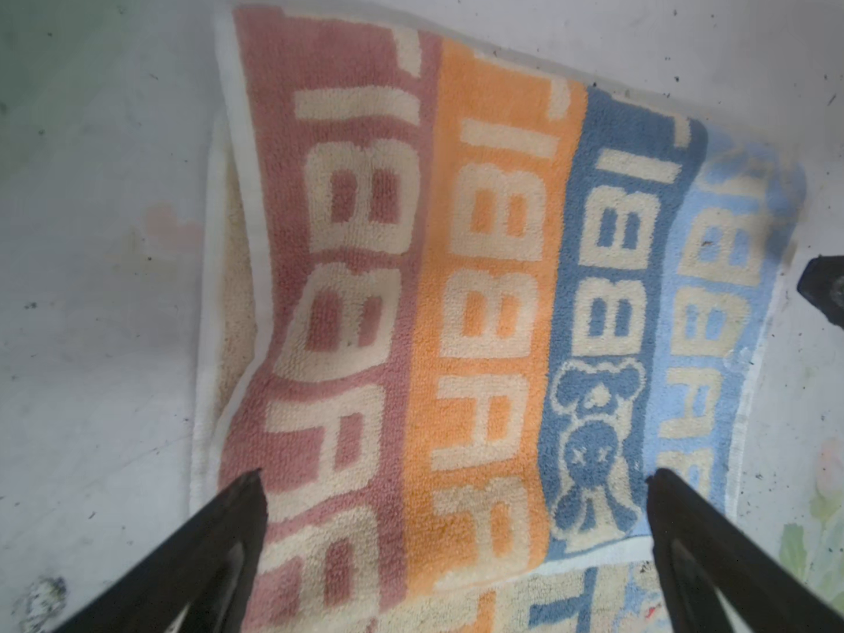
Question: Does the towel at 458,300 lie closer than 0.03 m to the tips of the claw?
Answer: no

